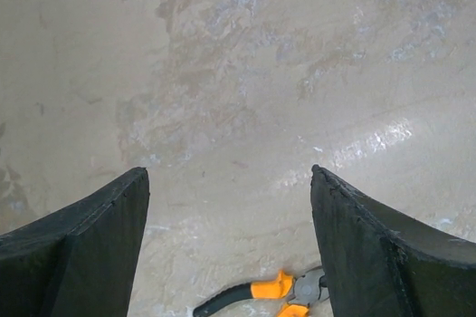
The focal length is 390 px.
Tell me the gap between the fingertips and the yellow handle at x=274, y=289. Say it as you would aloud.
Twenty-two centimetres
